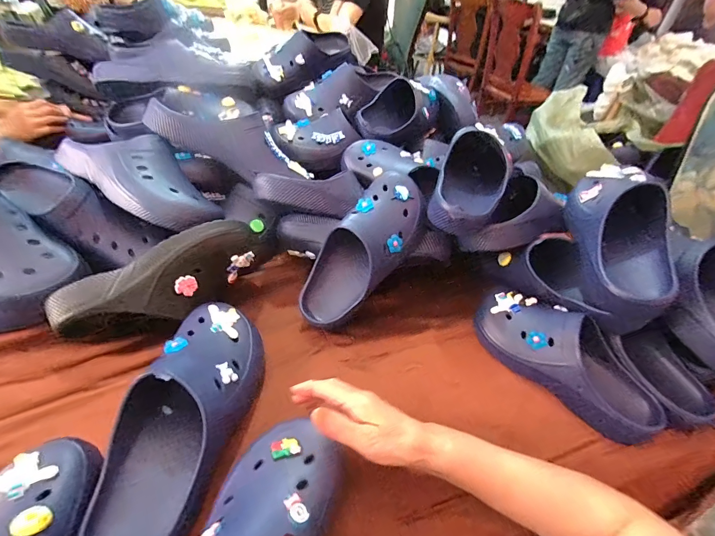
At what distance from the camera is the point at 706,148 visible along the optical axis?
0.597m

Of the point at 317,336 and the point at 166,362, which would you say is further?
the point at 317,336

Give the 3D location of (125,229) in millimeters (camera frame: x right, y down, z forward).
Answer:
(-343, -57, 516)

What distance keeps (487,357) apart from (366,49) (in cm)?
141.0

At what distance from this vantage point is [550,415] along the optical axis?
45.9 centimetres

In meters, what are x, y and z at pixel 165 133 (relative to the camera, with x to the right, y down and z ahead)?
(-0.327, -0.230, 0.595)

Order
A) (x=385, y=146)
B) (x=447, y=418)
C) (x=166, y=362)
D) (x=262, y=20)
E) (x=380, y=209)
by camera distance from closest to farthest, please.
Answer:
(x=166, y=362) < (x=447, y=418) < (x=380, y=209) < (x=385, y=146) < (x=262, y=20)

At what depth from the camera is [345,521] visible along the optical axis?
34.2cm

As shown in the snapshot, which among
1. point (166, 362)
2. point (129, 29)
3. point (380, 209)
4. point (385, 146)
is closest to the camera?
point (166, 362)

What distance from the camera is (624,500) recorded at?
1.079 ft

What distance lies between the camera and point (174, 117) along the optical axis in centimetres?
59.1

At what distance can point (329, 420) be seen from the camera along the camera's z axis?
12.54 inches

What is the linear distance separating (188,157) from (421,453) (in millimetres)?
614

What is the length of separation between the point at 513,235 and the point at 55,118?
108.8 centimetres

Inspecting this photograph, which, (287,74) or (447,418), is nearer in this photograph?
(447,418)

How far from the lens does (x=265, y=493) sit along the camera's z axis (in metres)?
0.304

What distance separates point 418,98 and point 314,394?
0.711 m

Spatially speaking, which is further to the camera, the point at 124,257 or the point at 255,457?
the point at 124,257

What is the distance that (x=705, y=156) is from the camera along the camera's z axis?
602 millimetres

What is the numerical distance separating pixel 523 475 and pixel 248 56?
1.694 m

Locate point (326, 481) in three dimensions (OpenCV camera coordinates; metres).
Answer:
(-0.028, 0.197, 0.322)

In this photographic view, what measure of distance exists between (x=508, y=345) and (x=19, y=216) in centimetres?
69.8

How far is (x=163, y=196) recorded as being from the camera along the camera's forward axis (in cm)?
50.3
